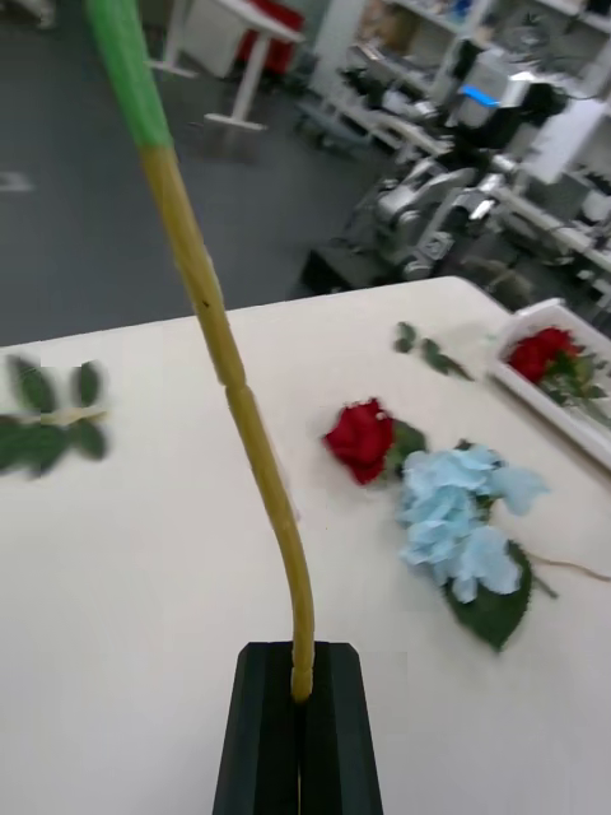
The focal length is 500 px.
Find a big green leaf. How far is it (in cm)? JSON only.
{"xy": [85, 437], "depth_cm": 43.6}
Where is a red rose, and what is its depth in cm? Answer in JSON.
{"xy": [363, 439], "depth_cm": 52.4}
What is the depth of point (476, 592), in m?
0.46
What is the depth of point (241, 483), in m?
0.48
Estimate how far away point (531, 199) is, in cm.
290.2
